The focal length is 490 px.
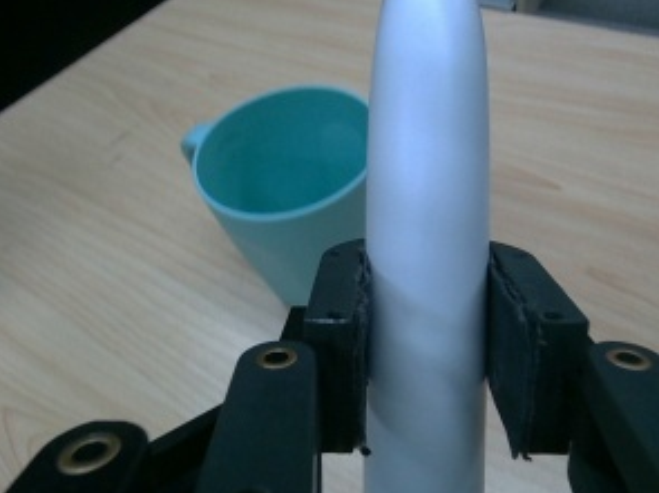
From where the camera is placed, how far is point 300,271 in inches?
9.16

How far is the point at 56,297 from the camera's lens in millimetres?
331

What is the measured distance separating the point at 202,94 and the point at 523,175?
0.286 m

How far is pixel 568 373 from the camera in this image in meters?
0.070

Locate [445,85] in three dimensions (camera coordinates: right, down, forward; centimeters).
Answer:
(2.1, -2.9, 8.6)

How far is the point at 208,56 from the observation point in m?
0.476

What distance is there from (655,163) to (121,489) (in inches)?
13.32

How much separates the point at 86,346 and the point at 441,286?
274mm

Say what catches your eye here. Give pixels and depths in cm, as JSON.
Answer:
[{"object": "grey tapered handle", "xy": [427, 206], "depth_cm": 8.7}]

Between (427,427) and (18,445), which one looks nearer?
(427,427)

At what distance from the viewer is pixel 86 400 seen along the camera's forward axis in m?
0.279

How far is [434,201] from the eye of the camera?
87 mm

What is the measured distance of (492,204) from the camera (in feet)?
0.977

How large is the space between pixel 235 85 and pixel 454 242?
0.391 m

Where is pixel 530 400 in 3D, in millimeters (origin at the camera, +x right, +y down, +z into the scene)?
(32, 24, 73)

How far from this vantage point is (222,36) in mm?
494

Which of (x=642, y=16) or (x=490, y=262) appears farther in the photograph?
(x=642, y=16)

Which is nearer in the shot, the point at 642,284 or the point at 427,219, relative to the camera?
the point at 427,219
